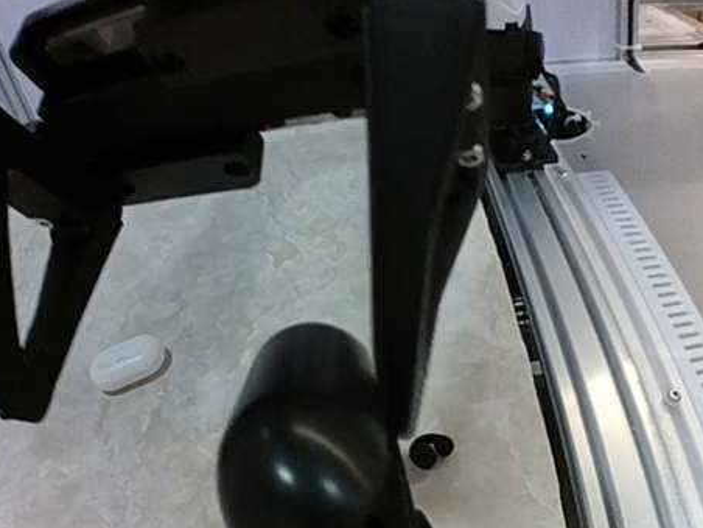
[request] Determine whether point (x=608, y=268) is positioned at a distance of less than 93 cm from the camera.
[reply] Yes
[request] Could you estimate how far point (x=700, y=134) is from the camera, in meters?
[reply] 0.529 m
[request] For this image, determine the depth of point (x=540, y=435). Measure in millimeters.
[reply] 305 mm
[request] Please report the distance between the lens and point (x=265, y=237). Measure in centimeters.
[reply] 52.6 cm
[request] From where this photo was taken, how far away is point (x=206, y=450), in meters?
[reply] 0.341 m
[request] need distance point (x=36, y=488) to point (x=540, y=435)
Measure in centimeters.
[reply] 36.3 cm
